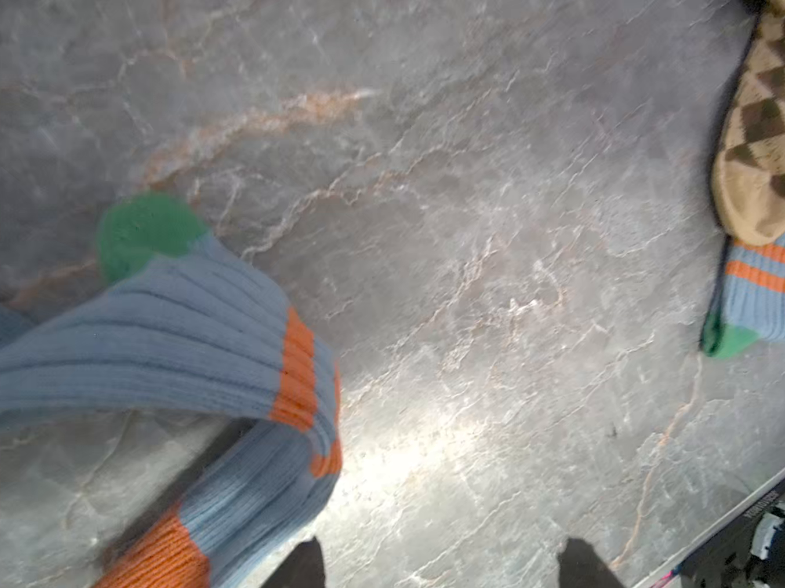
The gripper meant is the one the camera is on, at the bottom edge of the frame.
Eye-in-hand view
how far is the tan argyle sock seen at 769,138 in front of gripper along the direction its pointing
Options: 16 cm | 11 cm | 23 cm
23 cm
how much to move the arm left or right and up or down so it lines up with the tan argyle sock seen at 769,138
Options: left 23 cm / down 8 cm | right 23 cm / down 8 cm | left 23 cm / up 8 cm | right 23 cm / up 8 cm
right 23 cm / up 8 cm
